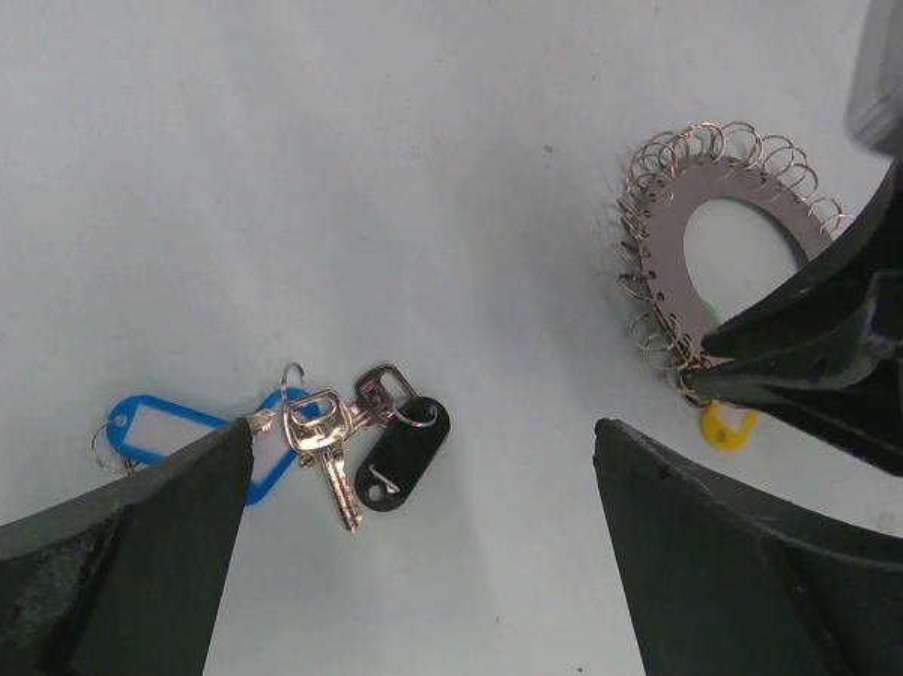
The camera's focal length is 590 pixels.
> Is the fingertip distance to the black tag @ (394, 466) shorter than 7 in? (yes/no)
Yes.
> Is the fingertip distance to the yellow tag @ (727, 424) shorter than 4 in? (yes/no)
No.
